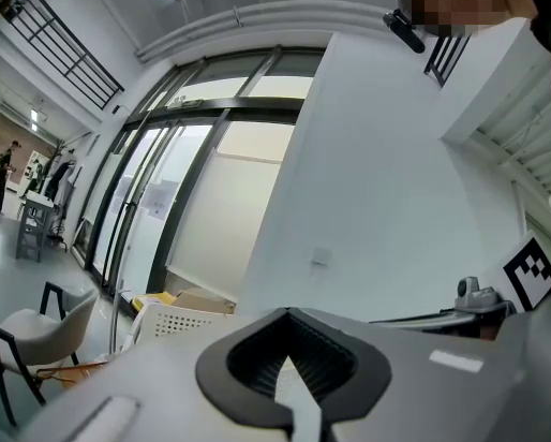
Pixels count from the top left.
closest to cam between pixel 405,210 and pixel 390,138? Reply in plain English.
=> That would be pixel 405,210.
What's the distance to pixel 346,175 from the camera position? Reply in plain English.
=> About 932 millimeters.
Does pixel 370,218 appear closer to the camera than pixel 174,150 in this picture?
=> Yep.
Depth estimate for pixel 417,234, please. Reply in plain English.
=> About 769 millimeters from the camera.
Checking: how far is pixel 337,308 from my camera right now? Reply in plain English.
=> 753 millimeters.
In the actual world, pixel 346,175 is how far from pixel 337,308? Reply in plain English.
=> 782 millimeters
